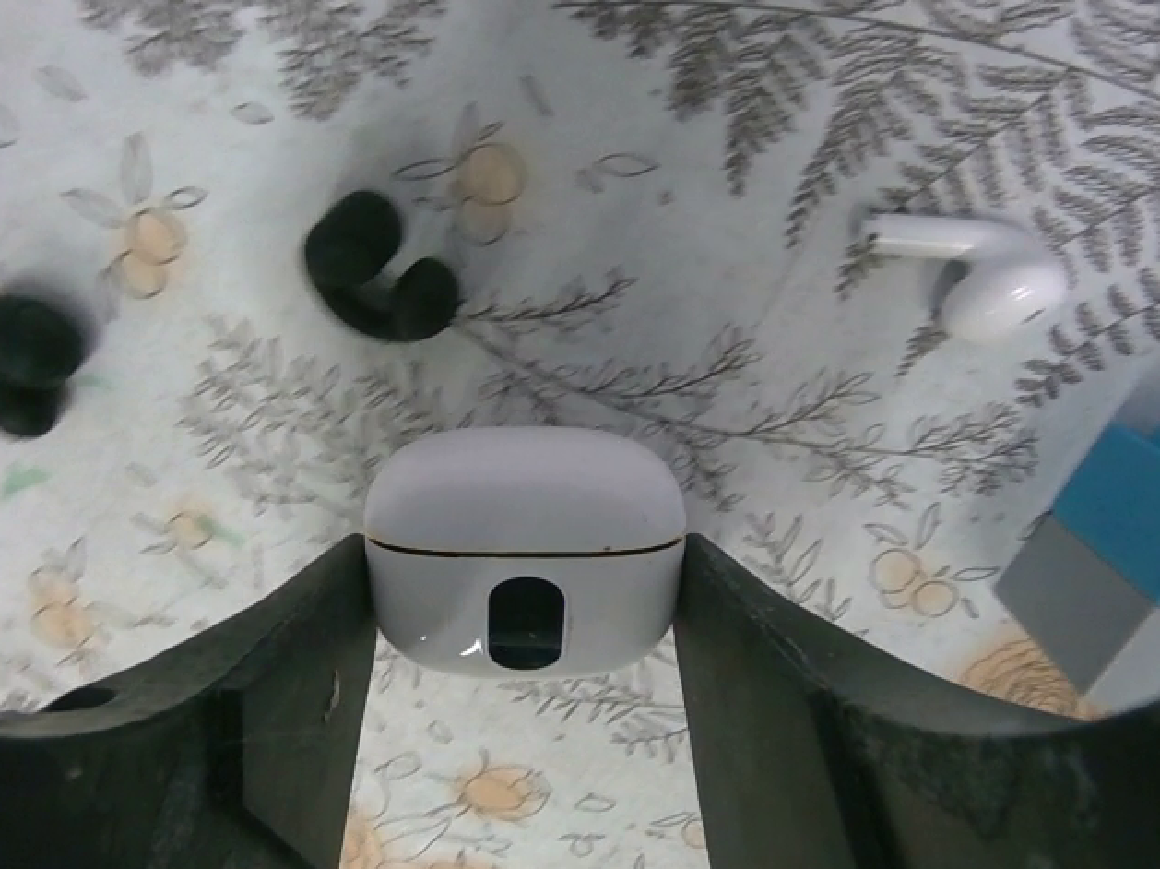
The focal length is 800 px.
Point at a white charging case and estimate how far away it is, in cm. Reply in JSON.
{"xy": [524, 517], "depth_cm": 12.4}
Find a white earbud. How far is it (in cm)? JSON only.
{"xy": [1013, 286], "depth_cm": 12.0}
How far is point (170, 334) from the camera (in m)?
0.147
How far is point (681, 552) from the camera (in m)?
0.131
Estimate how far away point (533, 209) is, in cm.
13.4
